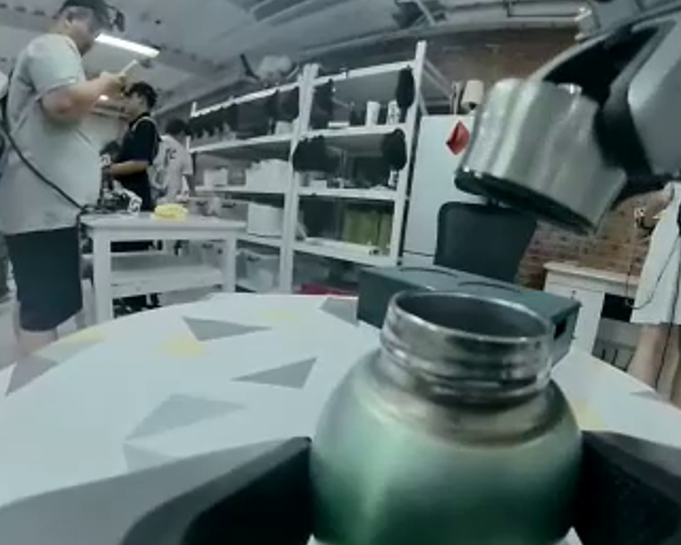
Where along the depth axis is the green metal travel cup located at (440, 480), counting from the camera in meters?
Answer:
0.06 meters or so.
Is it pixel (408, 3) or pixel (361, 43) that's closer to the camera?
Answer:
Pixel (408, 3) is closer.
How much larger is the depth of pixel (448, 3) than that of pixel (242, 325) in meters?
Answer:
I'd say 1.47 meters.
What's the range from the camera to pixel (357, 157) in meters?
Answer:
I'd say 2.90 meters.
does pixel (467, 30) exceed 4 meters in distance from the camera
True or false?
Answer:
false
What is the distance between the camera and pixel (391, 13) in meters?
Answer:
About 2.29 meters.
Distance between the green metal travel cup located at (440, 480) and pixel (242, 325) please
In meters, please.
Answer:
The distance is about 0.35 meters.
